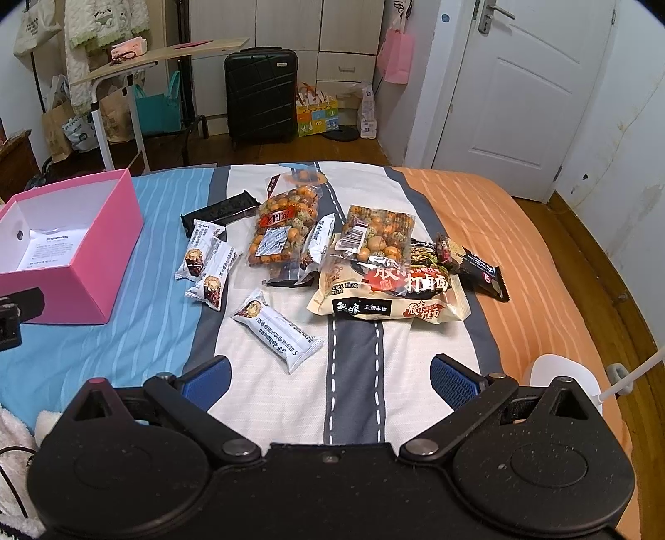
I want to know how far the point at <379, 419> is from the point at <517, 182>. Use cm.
Roughly 163.0 centimetres
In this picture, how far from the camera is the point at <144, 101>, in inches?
Roughly 41.6 inches
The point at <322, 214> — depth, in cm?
Roughly 47.2 centimetres
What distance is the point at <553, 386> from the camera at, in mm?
Roughly 75 millimetres
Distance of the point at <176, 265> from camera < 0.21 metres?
No
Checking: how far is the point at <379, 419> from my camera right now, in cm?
Roughly 26.9 centimetres
